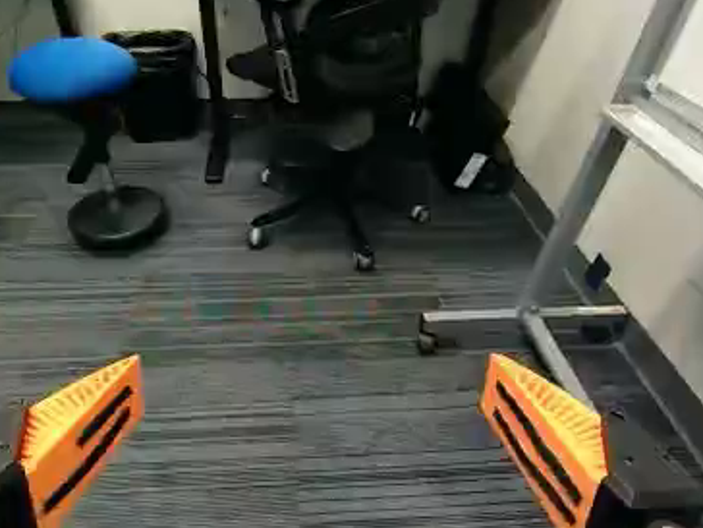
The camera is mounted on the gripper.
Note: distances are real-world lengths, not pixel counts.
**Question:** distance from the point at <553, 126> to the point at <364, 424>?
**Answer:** Approximately 1.18 metres

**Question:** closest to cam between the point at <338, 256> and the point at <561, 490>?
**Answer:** The point at <561, 490>

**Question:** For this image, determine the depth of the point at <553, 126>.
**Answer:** Approximately 1.63 metres

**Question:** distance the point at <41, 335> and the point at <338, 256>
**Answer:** Approximately 0.91 metres

